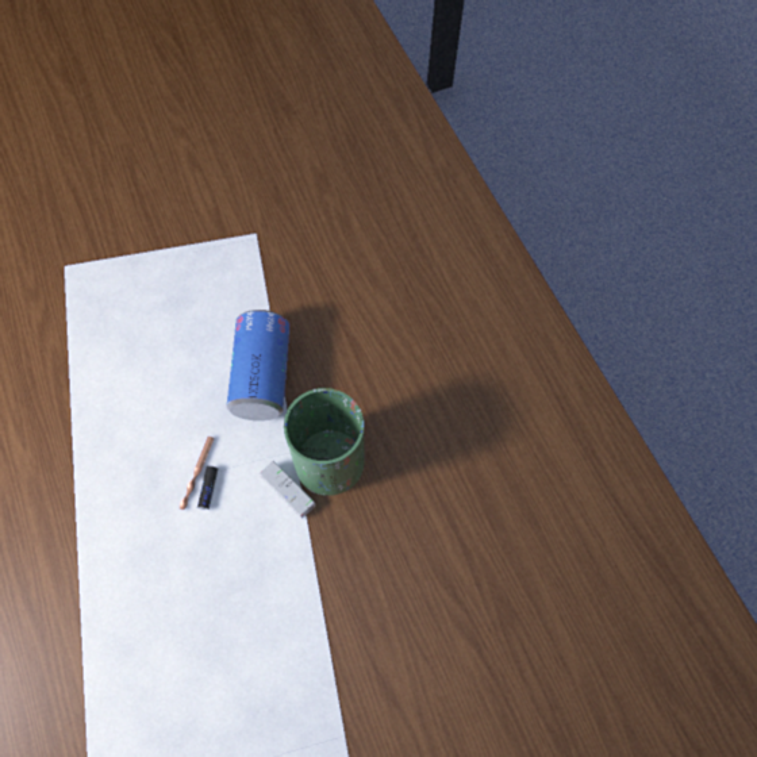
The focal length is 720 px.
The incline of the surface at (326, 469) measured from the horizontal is 89 degrees.
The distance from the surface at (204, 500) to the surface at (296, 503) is 10.5 cm.
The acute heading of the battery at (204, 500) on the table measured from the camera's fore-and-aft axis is 6 degrees.
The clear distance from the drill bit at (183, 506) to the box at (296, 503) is 6.8 cm.
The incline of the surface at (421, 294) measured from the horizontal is 0 degrees.
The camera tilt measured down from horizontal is 66 degrees.
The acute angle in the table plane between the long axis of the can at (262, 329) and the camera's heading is 1 degree.
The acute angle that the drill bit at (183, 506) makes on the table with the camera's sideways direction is 74 degrees.
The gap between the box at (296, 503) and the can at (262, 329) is 5.3 cm.
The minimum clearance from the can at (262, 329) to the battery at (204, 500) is 6.4 cm.
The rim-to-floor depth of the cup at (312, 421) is 12.3 cm.
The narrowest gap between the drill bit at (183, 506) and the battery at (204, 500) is 0.5 cm.
